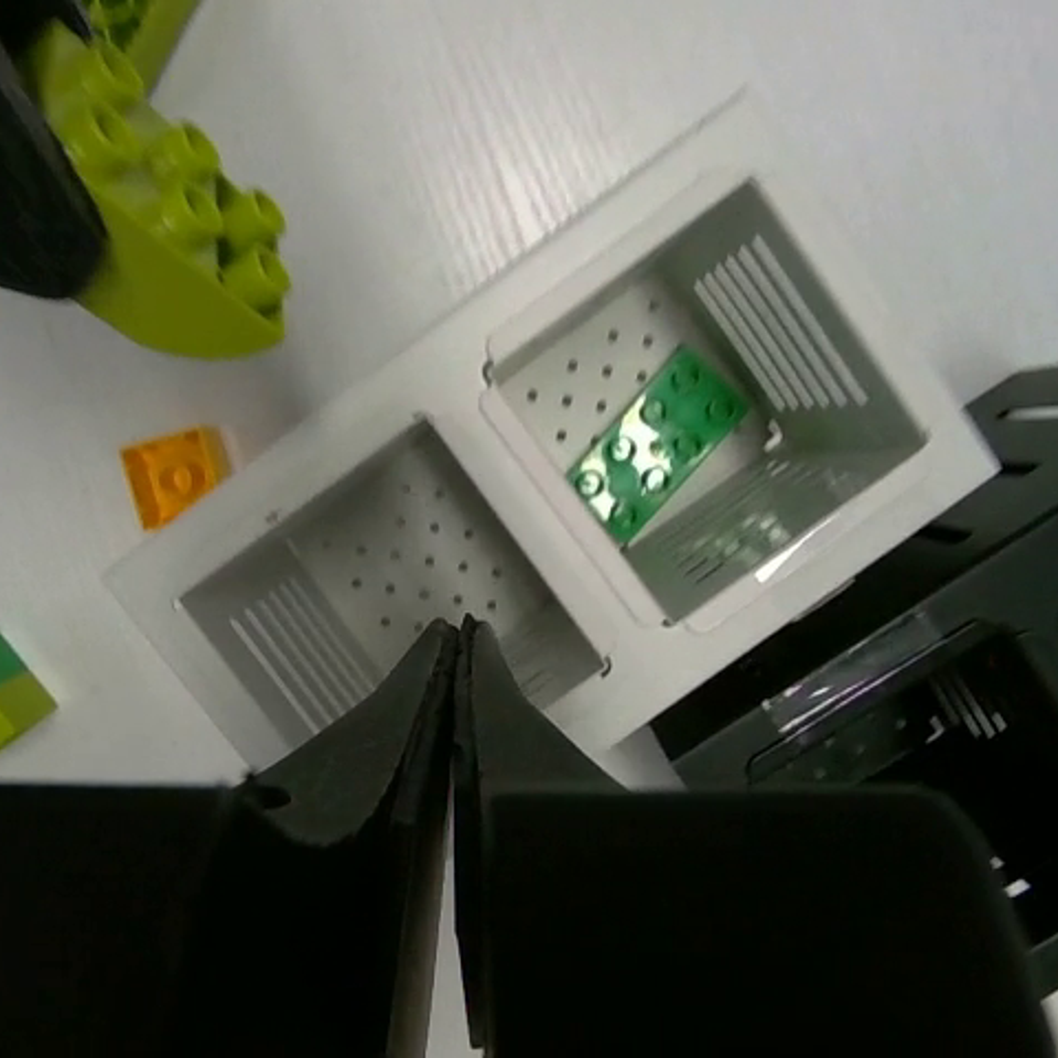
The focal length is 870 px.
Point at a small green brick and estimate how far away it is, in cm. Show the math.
Location: (644, 457)
Edge pixels: (622, 415), (689, 477)
Size in the image = √((689 − 622)² + (477 − 415)²) = 91 px
Actual size ≈ 3.1 cm
Depth = focal length × actual size / size in the image = 870 × 3.1 / 91 = 29.6 cm
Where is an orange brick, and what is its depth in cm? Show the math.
Location: (175, 468)
Edge pixels: (132, 490), (227, 459)
Size in the image = √((227 − 132)² + (490 − 459)²) = 100 px
Actual size ≈ 3.5 cm
Depth = focal length × actual size / size in the image = 870 × 3.5 / 100 = 30.4 cm
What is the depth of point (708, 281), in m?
0.263
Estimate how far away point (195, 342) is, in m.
0.145
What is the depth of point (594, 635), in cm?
20.6
